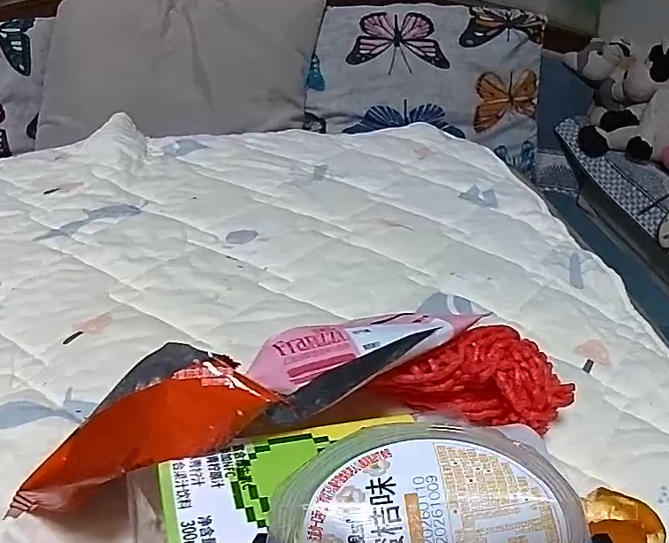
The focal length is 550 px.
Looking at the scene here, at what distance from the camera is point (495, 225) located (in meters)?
0.448

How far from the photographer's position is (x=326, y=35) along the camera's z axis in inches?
43.66

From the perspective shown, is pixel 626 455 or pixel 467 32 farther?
pixel 467 32

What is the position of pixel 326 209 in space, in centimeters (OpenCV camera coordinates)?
(-0.7, -5.0, 43.7)

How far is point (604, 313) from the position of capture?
36.1cm

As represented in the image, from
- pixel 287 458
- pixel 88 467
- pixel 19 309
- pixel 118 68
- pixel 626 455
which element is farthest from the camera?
pixel 118 68

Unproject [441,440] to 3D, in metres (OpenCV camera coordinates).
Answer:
(0.024, 0.038, 0.118)

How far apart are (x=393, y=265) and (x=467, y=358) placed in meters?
0.149

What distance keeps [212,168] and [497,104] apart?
900mm

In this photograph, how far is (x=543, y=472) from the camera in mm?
109

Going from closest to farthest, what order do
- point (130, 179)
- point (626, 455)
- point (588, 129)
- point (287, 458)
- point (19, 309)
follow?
1. point (287, 458)
2. point (626, 455)
3. point (19, 309)
4. point (130, 179)
5. point (588, 129)

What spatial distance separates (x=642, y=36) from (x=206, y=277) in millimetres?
1573

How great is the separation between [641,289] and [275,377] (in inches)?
41.37

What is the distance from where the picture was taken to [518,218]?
1.530ft

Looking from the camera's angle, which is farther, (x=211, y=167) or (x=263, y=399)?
(x=211, y=167)

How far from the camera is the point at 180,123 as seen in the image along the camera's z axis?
41.69 inches

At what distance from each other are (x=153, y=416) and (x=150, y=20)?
1097 millimetres

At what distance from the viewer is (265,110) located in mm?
1108

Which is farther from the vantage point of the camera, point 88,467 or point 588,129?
point 588,129

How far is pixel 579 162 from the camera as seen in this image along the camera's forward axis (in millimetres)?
1290

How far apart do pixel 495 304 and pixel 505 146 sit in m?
0.988

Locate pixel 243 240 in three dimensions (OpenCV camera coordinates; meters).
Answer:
(-0.065, -0.024, 0.386)

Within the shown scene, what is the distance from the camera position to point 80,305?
0.313 meters
